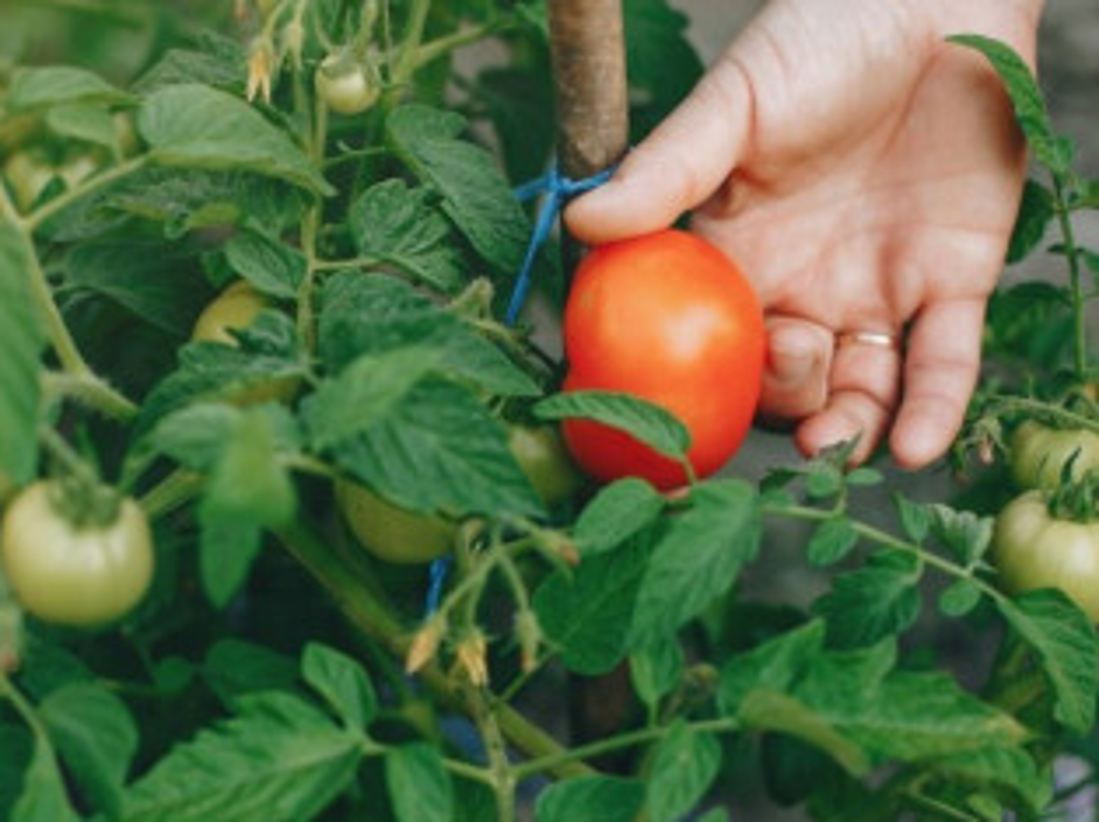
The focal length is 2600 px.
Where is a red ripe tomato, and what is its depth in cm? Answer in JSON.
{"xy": [663, 351], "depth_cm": 80.6}
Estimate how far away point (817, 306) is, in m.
0.97
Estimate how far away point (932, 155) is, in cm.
97.1
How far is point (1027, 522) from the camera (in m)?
0.82
